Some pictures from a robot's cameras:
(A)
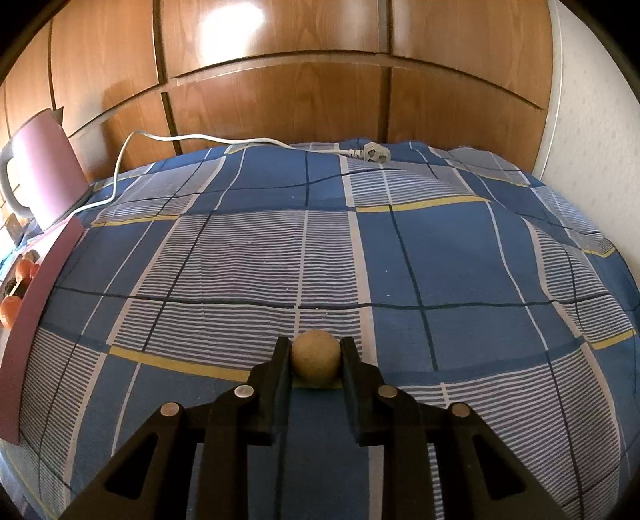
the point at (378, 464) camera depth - 8 cm.
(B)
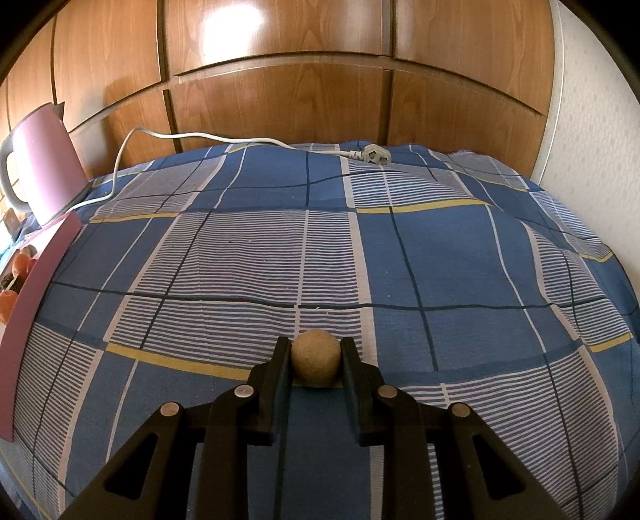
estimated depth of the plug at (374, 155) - 27 cm.
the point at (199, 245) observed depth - 18 cm.
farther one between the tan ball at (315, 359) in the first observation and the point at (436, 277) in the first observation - The point at (436, 277) in the first observation.
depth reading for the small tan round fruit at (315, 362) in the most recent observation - 10 cm.
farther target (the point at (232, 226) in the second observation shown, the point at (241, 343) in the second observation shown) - The point at (232, 226) in the second observation shown.
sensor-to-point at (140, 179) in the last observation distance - 30 cm.
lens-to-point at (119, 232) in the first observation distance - 21 cm.
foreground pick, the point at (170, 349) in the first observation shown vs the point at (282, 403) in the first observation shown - The point at (282, 403) in the first observation shown.
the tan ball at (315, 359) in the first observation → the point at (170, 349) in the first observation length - 9 cm.
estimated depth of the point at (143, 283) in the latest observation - 15 cm.
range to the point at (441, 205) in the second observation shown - 20 cm.
